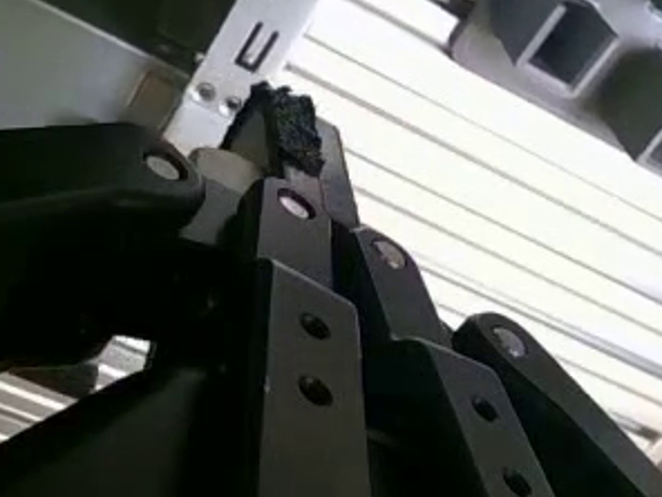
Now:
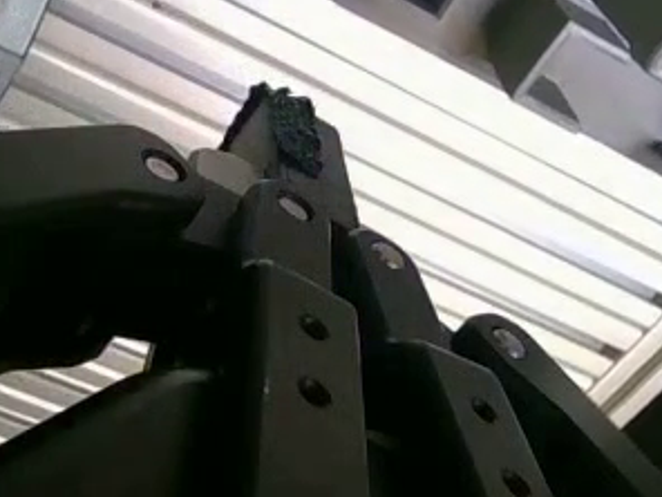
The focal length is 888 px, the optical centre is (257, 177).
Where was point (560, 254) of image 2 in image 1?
[657, 298]
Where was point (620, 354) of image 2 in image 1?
out of view
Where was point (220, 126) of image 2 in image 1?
hidden
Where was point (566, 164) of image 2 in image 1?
out of view
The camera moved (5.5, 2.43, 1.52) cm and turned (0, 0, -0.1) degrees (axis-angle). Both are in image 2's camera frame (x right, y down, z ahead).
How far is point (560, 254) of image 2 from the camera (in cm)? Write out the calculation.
In image 1: (657, 298)
Lens distortion: small
With the camera's turn undone = (657, 298) rotated by (0, 0, 0.1) degrees = (657, 299)
Parallax in x = 657 - 560 = 97 px
Pixels from centre = 657 - 257 = 400 px
Depth = (focal length * move right - pixels from centre * move ahead) / parallax = (888 * 5.5 - 400 * 1.52) / 97 = (4884 - 608) / 97 = 4276 / 97 = 44.1 cm
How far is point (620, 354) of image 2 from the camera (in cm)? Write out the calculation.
In image 1: out of view, so can't triangulate
Depth ~ 47.5 cm
